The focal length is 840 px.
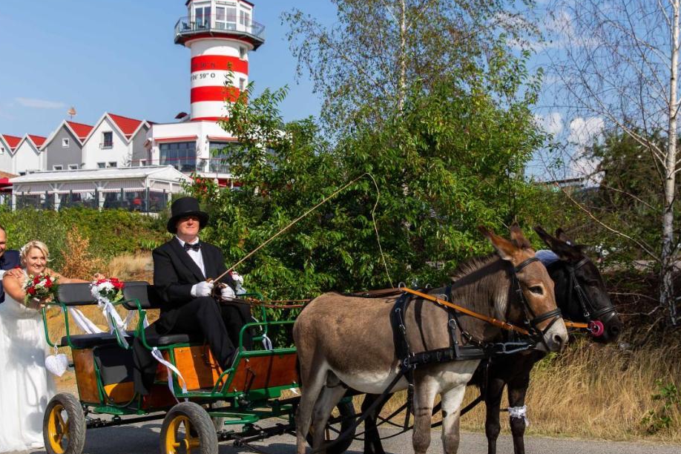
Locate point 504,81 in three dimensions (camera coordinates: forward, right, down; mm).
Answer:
(13548, 2634, -2325)

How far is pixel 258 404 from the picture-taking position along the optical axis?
282 inches

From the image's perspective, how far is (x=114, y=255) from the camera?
92.6 ft

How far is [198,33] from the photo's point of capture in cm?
5909

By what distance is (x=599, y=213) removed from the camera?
11.5 m

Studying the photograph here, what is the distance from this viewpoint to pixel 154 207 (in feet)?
139

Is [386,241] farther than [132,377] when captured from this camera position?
Yes

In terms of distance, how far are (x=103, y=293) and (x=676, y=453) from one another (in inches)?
210

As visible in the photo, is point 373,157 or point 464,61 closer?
point 373,157

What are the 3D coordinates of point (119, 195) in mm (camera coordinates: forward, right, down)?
(46632, -12291, -1750)

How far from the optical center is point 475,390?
10.8 metres

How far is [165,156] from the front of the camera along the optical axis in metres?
59.9

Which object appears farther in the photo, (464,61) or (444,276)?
(464,61)

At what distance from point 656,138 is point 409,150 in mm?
3488

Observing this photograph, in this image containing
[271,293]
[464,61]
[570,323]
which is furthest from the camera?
[464,61]

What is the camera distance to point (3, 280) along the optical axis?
828 cm

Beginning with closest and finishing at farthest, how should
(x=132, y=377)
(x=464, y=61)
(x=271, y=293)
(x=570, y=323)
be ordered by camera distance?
(x=570, y=323), (x=132, y=377), (x=271, y=293), (x=464, y=61)

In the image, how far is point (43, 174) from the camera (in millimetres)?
50347

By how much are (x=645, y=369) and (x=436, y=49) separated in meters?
11.5

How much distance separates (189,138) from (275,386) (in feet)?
172

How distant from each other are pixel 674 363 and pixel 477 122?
3.98 meters

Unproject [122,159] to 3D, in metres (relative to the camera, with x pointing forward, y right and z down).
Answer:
(65.66, -17.07, -5.30)

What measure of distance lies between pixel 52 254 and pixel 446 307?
18.6 metres
